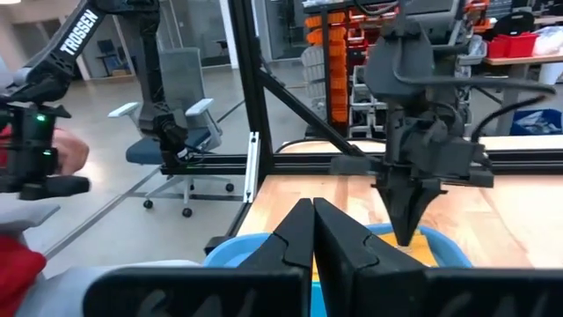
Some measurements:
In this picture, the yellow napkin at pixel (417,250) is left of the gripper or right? right
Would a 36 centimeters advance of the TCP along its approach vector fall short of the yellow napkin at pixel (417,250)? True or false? false
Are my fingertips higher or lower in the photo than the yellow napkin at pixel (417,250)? higher
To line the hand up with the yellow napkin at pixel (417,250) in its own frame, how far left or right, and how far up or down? right 17.1 centimeters, down 19.3 centimeters
